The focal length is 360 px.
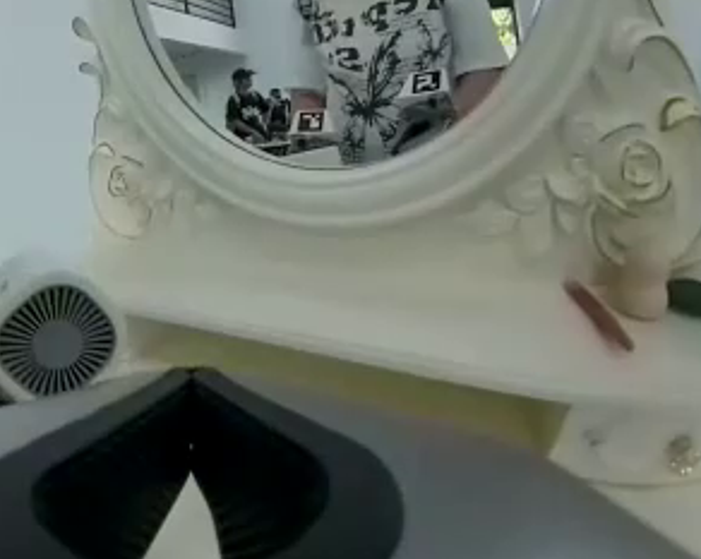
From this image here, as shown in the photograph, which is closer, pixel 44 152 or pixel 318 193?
pixel 318 193

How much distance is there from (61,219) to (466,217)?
0.608 metres

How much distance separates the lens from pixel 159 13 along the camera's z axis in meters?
0.304

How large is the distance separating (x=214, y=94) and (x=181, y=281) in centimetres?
21.0

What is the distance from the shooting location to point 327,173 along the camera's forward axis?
32.7 cm

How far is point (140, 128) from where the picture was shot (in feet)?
1.108

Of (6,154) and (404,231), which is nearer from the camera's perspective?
(404,231)

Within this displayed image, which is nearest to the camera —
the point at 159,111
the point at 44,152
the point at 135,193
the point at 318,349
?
the point at 318,349

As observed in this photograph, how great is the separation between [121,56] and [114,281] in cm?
27.1

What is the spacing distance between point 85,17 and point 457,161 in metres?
0.452

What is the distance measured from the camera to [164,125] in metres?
0.324

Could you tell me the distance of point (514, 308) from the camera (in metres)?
0.311

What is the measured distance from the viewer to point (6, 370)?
11.6 centimetres

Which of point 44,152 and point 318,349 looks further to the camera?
point 44,152

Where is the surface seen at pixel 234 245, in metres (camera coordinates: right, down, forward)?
(-0.122, -0.034, 0.380)

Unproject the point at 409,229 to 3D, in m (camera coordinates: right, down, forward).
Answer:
(0.051, -0.042, 0.332)

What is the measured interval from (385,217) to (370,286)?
0.216 ft

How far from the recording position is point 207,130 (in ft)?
1.117

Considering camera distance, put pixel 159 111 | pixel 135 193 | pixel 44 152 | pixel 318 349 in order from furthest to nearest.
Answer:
pixel 44 152 → pixel 135 193 → pixel 159 111 → pixel 318 349

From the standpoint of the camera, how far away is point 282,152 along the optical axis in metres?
0.348

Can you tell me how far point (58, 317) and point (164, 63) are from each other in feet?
1.127

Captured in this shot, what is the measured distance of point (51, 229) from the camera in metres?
0.504

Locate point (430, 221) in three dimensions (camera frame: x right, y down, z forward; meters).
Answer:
(0.069, -0.047, 0.325)
